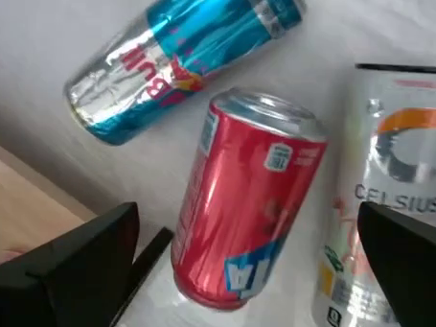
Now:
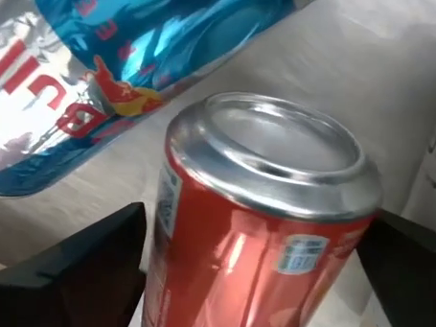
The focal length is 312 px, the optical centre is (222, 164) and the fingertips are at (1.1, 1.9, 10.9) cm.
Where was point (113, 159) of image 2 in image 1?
[163, 139]
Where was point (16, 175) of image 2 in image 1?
[116, 122]
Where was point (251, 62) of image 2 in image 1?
[258, 73]
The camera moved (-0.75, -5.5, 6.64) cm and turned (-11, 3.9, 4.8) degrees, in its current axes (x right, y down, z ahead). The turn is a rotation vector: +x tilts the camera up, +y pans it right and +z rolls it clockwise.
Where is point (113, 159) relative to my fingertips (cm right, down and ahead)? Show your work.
In image 1: (163, 139)
Lens distortion: small
Without the rotation = (163, 139) rotated by (11, -3.9, -4.8) degrees = (134, 82)
Shift in y = 82 - 159 = -77 px
Pixels from centre = 82 - 164 = -82 px
Depth = (focal length · move down - pixels from centre · move ahead) / shift = (312 · (-5.5) - (-82) · 6.64) / (-77) = (-1716 - (-544.48)) / (-77) = -1171.52 / (-77) = 15.2 cm
Right of the camera = (x - centre x) · depth / focal length = (113 - 222) · 15.2 / 312 = -5.3 cm
Down from the camera = (y - centre y) · depth / focal length = (159 - 164) · 15.2 / 312 = -0.2 cm
Offset = (right, down, depth) - fingertips = (-5.3, -0.2, 15.2) - (1.1, 1.9, 10.9) = (-6.4, -2.1, 4.3) cm
Is that point where the fingertips would close? no
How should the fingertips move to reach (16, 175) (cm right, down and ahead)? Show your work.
In image 1: (116, 122)
Lens distortion: small
Without the rotation = (116, 122) rotated by (11, -3.9, -4.8) degrees = (80, 67)
Shift in y = 67 - 175 = -108 px
Pixels from centre = 67 - 164 = -97 px
Depth = (focal length · move down - pixels from centre · move ahead) / shift = (312 · (-5.5) - (-97) · 6.64) / (-108) = (-1716 - (-644.08)) / (-108) = -1071.92 / (-108) = 9.9 cm
Right of the camera = (x - centre x) · depth / focal length = (16 - 222) · 9.9 / 312 = -6.5 cm
Down from the camera = (y - centre y) · depth / focal length = (175 - 164) · 9.9 / 312 = 0.3 cm
Offset = (right, down, depth) - fingertips = (-6.5, 0.3, 9.9) - (1.1, 1.9, 10.9) = (-7.6, -1.6, -1.0) cm
Is that point where the fingertips would close? no
